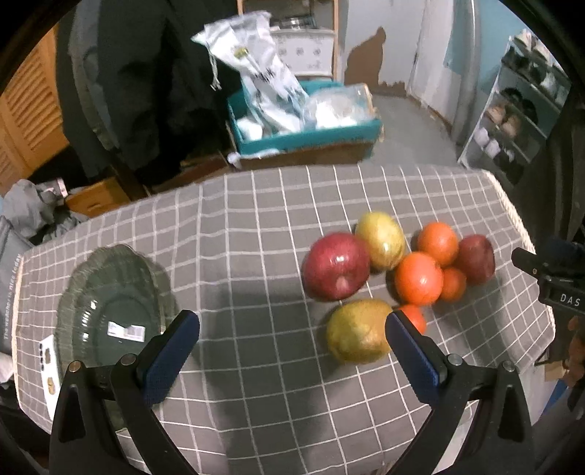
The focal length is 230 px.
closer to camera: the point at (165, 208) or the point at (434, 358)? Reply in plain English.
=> The point at (434, 358).
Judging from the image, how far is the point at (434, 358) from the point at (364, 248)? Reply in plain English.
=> Just about 162 millimetres.
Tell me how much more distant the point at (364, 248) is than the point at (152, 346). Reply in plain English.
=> Approximately 148 millimetres.
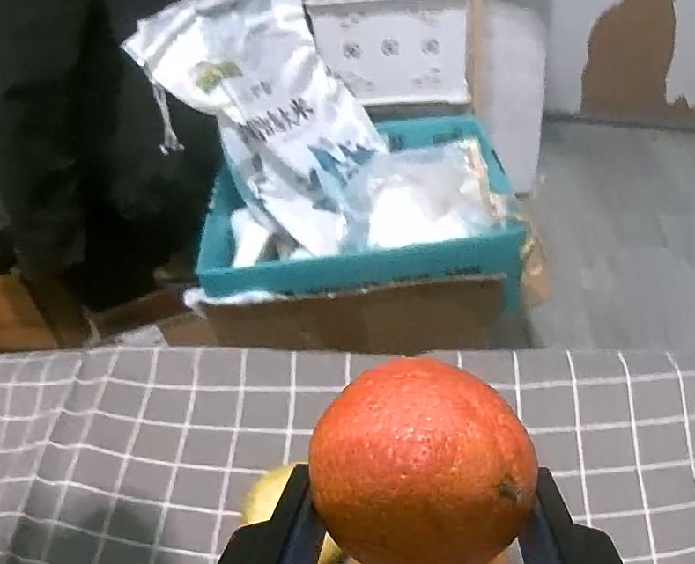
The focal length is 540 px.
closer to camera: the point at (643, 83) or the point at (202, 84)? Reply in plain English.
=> The point at (202, 84).
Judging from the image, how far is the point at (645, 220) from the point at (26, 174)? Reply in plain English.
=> Just about 1215 millimetres.
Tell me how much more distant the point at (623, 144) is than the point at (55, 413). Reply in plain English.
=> Approximately 1021 millimetres.
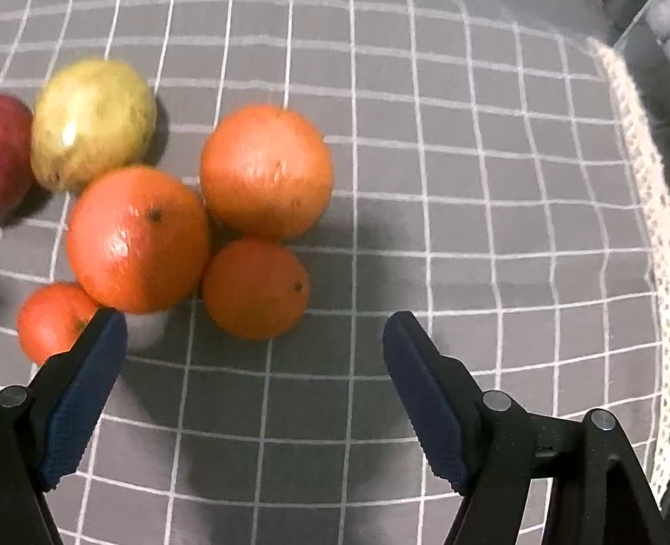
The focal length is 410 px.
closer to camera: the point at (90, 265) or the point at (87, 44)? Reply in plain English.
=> The point at (90, 265).
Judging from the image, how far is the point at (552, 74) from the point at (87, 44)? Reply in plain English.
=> Just about 329 millimetres.
